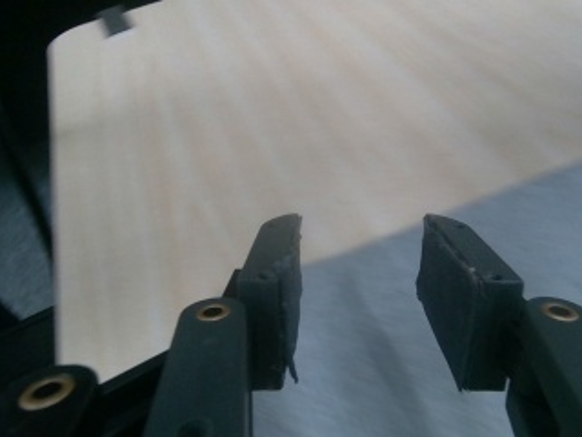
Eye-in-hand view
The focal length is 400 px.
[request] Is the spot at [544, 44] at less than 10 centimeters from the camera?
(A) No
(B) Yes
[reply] A
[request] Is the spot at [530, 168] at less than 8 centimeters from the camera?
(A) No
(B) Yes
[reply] A
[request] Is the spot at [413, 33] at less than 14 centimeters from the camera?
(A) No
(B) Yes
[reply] A
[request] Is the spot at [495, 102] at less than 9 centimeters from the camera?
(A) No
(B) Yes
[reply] A
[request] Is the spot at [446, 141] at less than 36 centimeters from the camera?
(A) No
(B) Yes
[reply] B
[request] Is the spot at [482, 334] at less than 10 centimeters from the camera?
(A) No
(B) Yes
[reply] B
